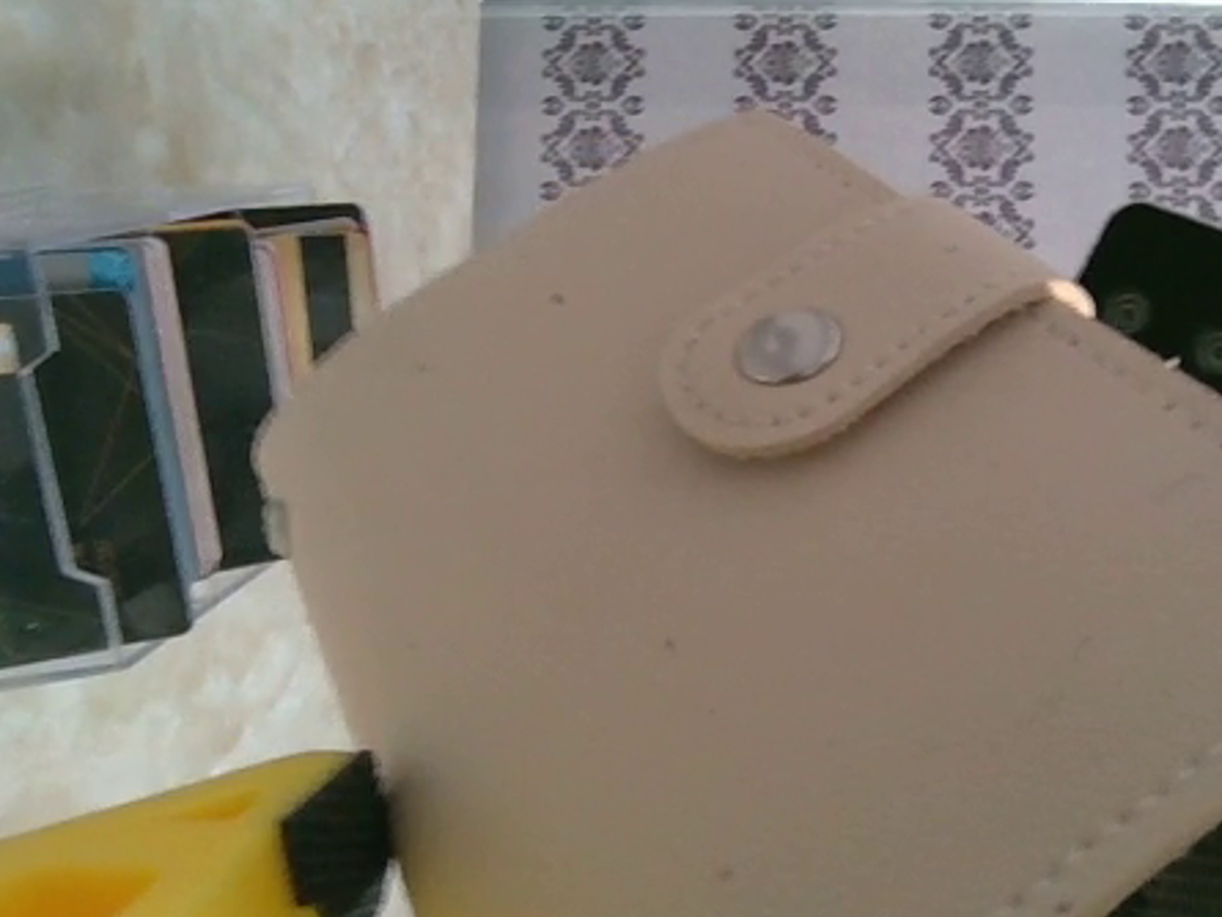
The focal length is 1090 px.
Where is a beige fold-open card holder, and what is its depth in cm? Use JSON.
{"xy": [786, 701], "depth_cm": 8.2}
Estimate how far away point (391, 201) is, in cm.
55.9
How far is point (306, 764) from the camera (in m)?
0.09
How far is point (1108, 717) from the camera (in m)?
0.08
